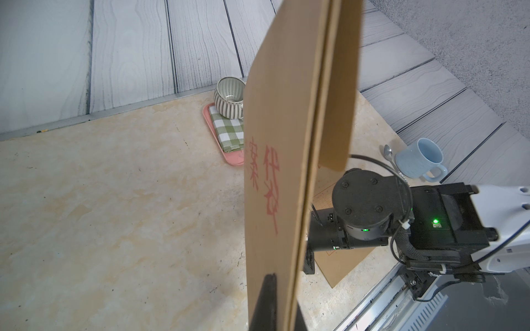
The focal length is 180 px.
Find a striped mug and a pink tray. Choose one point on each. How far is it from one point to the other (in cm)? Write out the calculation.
Striped mug: at (230, 85), depth ≈ 52.8 cm
Pink tray: at (234, 157), depth ≈ 51.1 cm
Gap across the image ≈ 19.6 cm
Depth gap = 52.8 − 51.1 = 1.7 cm
Straight-line distance = √(gap across the image² + depth gap²) = √(19.6² + 1.7²) = 19.7 cm
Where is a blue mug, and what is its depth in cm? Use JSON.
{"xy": [418, 159], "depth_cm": 57.6}
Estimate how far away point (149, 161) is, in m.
0.46
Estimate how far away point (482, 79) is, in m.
0.52
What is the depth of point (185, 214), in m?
0.43
